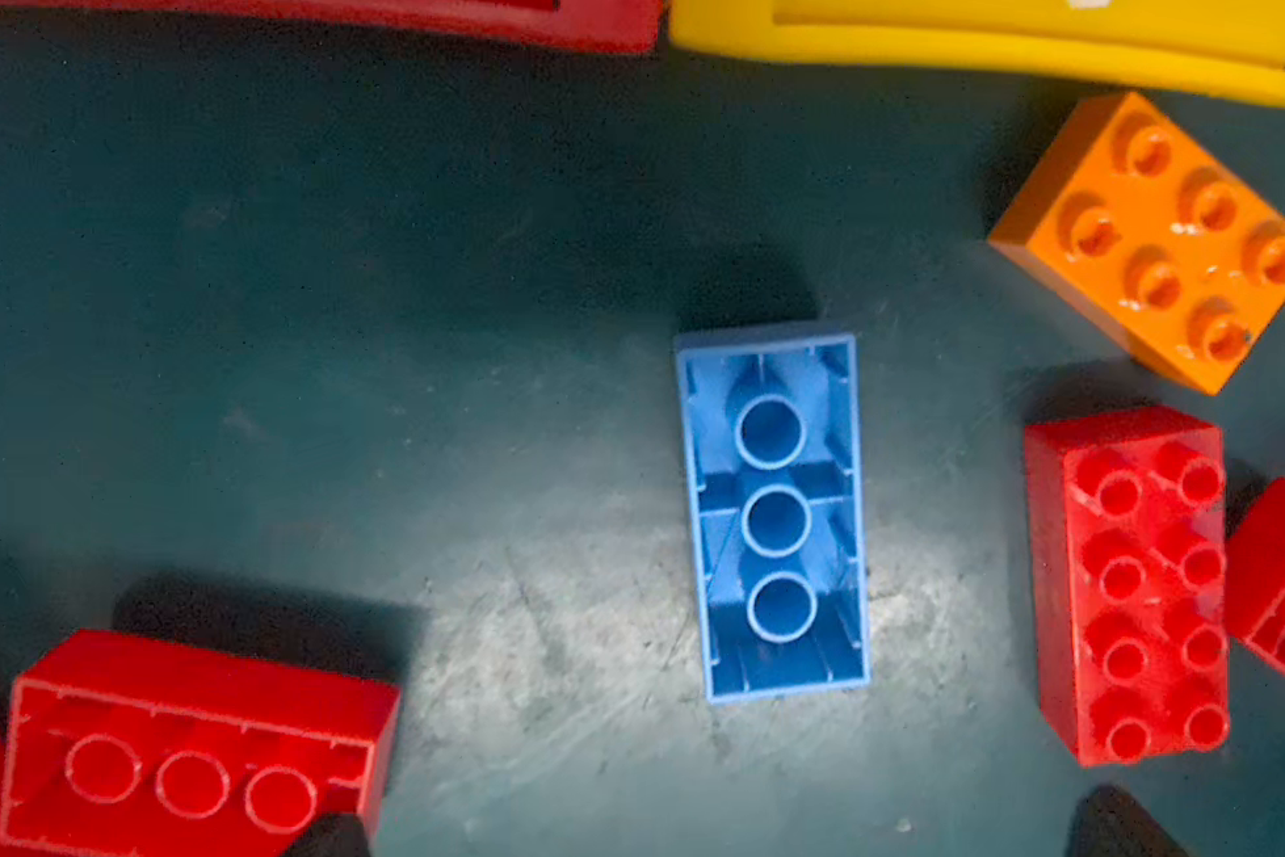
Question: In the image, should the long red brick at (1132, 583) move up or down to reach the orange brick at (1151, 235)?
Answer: Up.

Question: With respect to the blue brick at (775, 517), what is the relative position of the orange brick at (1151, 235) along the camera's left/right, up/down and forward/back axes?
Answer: 7.0 centimeters right, 5.1 centimeters up, 0.6 centimeters back.

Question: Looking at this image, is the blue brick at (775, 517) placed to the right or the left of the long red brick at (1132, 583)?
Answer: Left.

